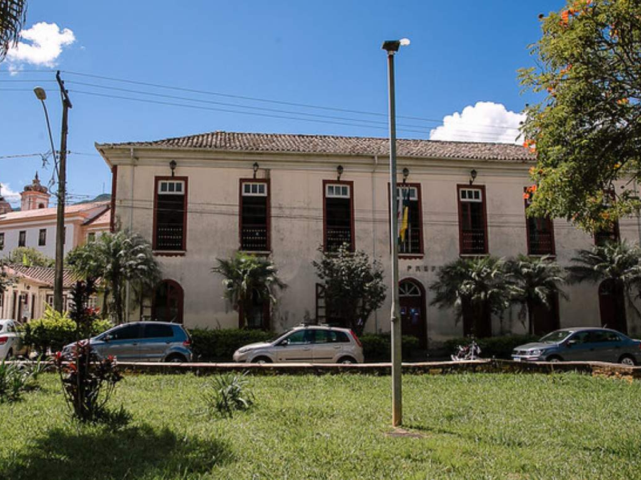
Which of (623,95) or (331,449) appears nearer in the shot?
(331,449)

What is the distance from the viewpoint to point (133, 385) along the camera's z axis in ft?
33.7

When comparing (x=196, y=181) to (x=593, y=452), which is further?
(x=196, y=181)

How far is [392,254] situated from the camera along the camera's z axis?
8110mm

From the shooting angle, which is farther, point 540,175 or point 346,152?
point 346,152

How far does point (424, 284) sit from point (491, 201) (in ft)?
15.3

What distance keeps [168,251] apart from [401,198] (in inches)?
349

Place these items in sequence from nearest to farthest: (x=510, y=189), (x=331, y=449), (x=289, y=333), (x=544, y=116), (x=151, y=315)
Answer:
(x=331, y=449)
(x=544, y=116)
(x=289, y=333)
(x=151, y=315)
(x=510, y=189)

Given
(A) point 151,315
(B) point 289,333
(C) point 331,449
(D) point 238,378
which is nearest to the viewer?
(C) point 331,449

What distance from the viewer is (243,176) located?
71.3 ft

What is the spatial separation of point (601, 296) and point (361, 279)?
11.3 m

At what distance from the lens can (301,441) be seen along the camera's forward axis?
652 centimetres

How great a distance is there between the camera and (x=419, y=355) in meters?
21.2

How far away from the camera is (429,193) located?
23.2 m

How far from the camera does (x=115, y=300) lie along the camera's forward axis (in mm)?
18590

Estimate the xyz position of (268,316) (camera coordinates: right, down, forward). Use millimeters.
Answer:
(-1985, 2896, 20692)

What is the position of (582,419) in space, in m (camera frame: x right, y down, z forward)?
(3.77, 2.59, 8.28)

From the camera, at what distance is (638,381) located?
12245 millimetres

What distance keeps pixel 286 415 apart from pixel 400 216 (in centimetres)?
582

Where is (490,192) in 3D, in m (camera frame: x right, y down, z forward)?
(7.07, -1.97, 23.72)

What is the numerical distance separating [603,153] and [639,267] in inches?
513

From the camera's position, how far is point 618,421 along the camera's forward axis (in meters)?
8.21

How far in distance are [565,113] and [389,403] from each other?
592 cm
